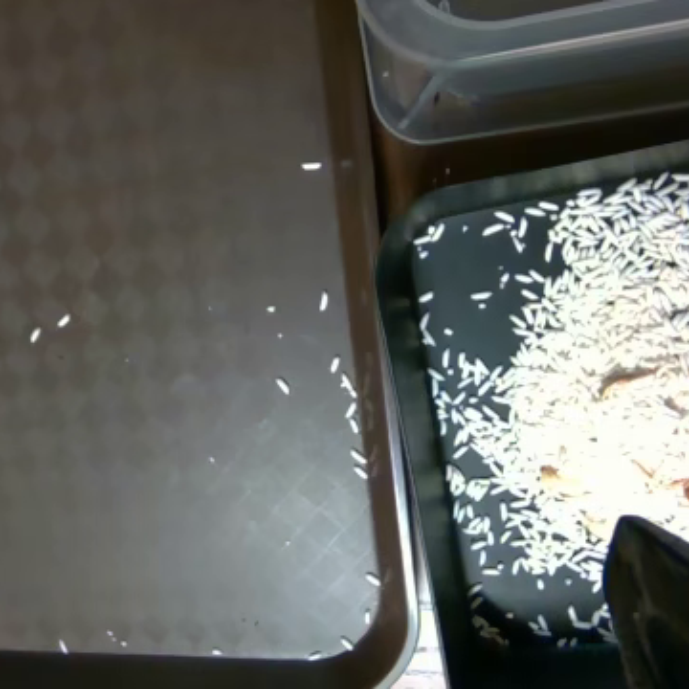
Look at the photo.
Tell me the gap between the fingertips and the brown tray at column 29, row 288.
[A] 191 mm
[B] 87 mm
[A] 191 mm
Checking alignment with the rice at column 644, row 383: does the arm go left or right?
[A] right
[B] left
[A] right
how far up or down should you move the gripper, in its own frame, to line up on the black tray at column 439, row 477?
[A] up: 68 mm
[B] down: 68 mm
[B] down: 68 mm
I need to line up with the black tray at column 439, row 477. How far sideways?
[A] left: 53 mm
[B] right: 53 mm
[B] right: 53 mm
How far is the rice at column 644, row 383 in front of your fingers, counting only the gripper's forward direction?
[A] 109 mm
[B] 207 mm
[A] 109 mm
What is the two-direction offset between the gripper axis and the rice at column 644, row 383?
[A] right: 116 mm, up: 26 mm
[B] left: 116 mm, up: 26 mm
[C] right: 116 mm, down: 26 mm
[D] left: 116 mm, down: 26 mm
[C] right: 116 mm, down: 26 mm
